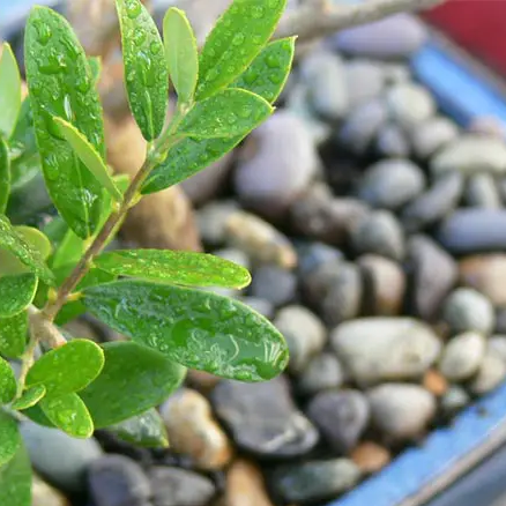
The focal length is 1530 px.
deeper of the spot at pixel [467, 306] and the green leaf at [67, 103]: the spot at pixel [467, 306]
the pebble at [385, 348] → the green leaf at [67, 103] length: 0.118 m
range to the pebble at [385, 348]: 0.299 m
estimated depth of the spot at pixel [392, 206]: 0.329 m
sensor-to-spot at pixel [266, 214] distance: 0.327 m
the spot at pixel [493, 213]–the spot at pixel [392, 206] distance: 0.021 m
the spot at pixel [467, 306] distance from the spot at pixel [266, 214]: 0.047 m
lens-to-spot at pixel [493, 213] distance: 0.322 m
